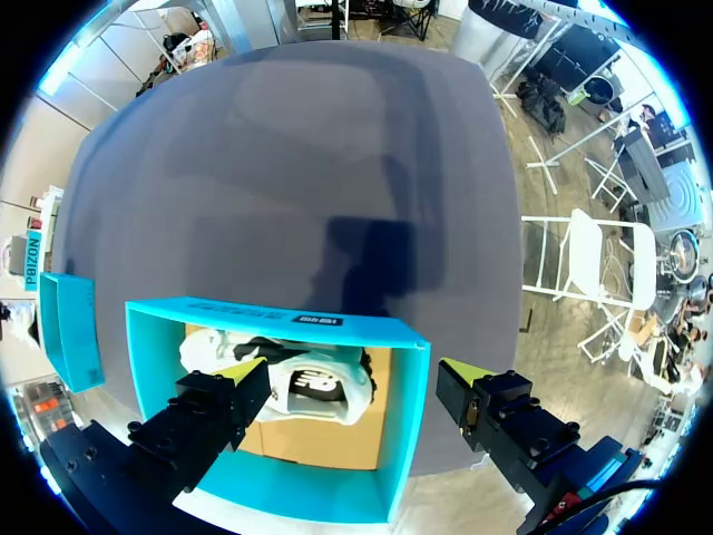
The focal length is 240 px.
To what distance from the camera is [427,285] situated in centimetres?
34.5

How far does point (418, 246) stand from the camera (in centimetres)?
34.7

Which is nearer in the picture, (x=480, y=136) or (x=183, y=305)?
(x=183, y=305)

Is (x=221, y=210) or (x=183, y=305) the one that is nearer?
(x=183, y=305)

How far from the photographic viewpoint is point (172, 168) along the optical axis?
348 mm

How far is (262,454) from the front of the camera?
1.035 ft

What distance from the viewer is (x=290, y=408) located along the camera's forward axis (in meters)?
0.238

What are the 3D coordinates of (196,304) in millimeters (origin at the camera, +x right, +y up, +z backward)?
(-217, -44, -269)

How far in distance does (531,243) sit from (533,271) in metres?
0.170

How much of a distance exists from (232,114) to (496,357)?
0.690 meters

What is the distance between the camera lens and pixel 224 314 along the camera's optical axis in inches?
9.23

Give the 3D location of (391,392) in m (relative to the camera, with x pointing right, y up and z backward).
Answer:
(0.055, -0.180, -0.320)

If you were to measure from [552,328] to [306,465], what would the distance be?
1627 mm

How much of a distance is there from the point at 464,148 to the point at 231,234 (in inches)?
17.20

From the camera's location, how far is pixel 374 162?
1.159ft

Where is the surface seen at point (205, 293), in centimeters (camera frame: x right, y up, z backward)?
(-25.0, -3.5, -33.7)

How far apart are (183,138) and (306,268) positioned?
0.421 metres

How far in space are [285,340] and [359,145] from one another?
1.064 ft

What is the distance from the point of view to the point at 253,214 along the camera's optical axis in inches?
13.61

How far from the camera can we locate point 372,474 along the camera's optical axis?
309 mm

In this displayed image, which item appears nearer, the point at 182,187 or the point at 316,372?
the point at 316,372

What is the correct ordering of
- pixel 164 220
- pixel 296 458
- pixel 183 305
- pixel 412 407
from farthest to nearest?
pixel 164 220
pixel 296 458
pixel 183 305
pixel 412 407

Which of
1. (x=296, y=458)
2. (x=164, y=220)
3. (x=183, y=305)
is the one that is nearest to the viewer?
(x=183, y=305)
